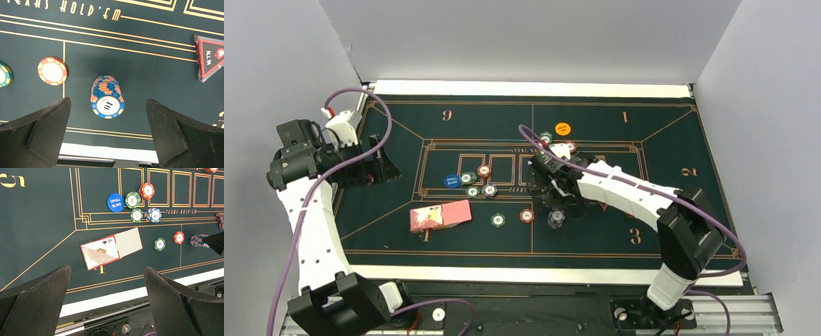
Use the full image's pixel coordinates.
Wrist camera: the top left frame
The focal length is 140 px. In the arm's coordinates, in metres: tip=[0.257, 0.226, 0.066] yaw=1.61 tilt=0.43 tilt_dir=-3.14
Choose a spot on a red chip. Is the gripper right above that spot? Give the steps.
Red chip: pixel (52, 71)
Where the gripper would land: (108, 94)
Gap right in the image: about -0.076 m
Gap up in the image: about 0.015 m
Image right, in the arm's axes = (cos(yaw), sin(yaw)) = (cos(1.61), sin(1.61)) = (-0.039, 0.999)
Image up, in the arm's axes = (-sin(yaw), cos(yaw)) = (-0.999, -0.039)
Move = gap right * image right + gap up * image up = -0.076 * (-0.039, 0.999) + 0.015 * (-0.999, -0.039) = (-0.012, -0.077) m
New position = tip + move = (0.257, 0.226) + (-0.012, -0.077) = (0.245, 0.149) m
Length of the move = sqrt((-0.012)^2 + (-0.077)^2) = 0.078 m
Lined up (within 0.02 m)? 0.078 >= 0.02, so no
